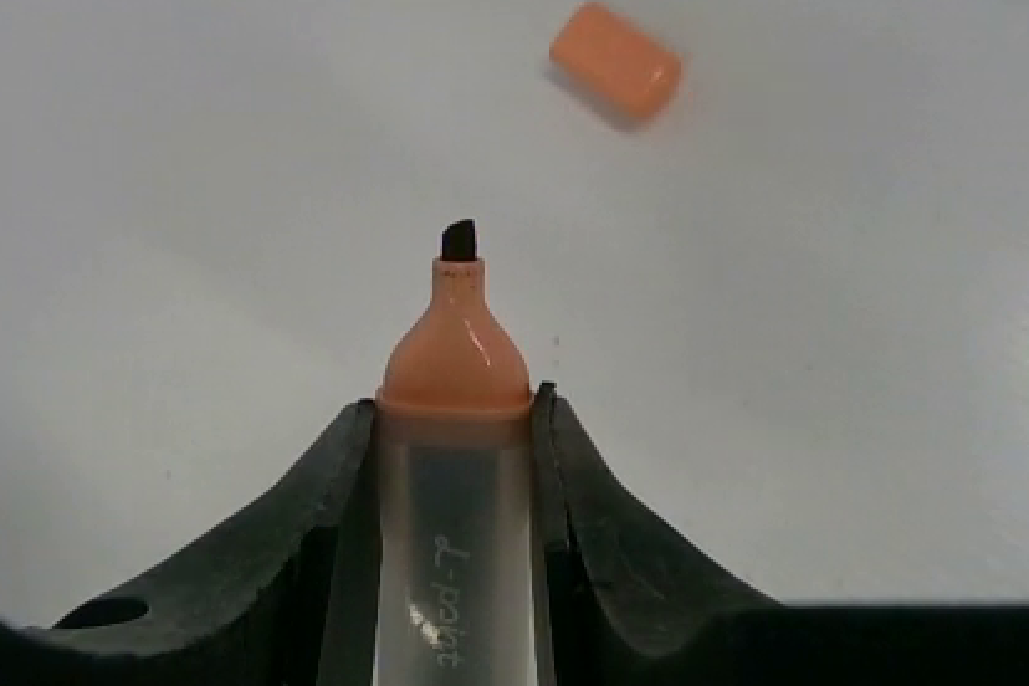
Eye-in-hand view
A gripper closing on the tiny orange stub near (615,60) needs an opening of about 2 cm.
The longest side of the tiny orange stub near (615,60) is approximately 4 cm.
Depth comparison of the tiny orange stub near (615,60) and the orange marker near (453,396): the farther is the tiny orange stub.
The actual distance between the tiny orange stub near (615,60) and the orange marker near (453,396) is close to 19 cm.
